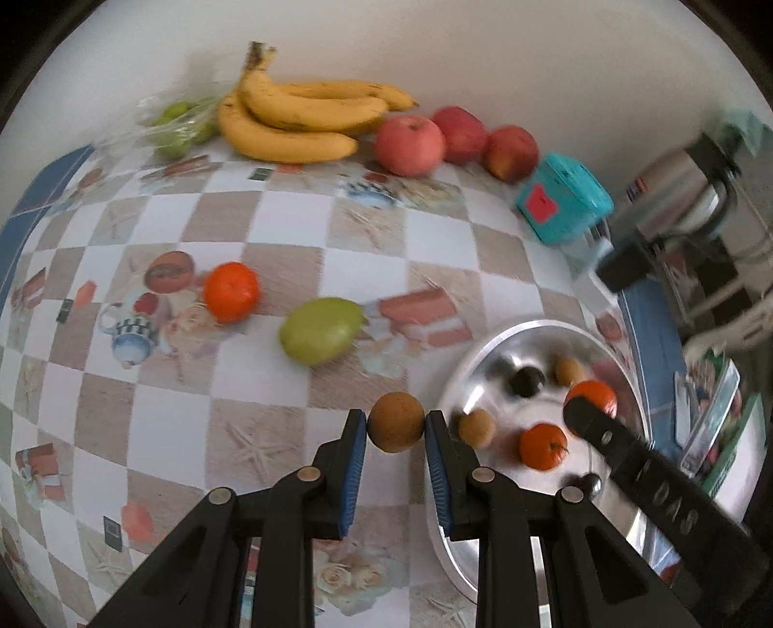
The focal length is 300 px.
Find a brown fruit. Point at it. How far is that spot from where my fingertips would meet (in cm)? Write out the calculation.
Where the fingertips would meet: pixel (391, 417), depth ≈ 13.1 cm
Brown fruit: pixel (396, 421), depth ≈ 11.7 cm
Forward = object depth − fingertip depth = 11.7 − 13.1 = -1.4 cm
Right of the fingertips ≈ 0.2 cm
Down from the fingertips ≈ -0.2 cm
Distance = √(forward² + right² + down²) = √((-1.4)² + 0.2² + (-0.2)²) = 1.4 cm
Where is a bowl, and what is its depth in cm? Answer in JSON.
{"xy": [488, 353], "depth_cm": 19.1}
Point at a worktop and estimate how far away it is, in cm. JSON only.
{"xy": [193, 387], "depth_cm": 16.7}
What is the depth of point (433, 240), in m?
0.254
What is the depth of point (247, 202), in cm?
22.6
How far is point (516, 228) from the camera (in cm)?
29.4
